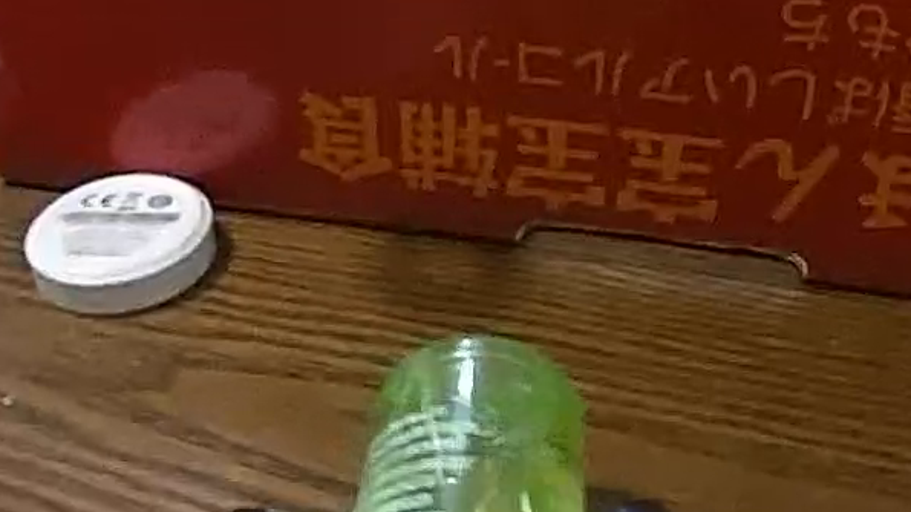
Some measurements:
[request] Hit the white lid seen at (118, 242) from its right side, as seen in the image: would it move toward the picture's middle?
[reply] no
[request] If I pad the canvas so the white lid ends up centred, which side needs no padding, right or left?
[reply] right
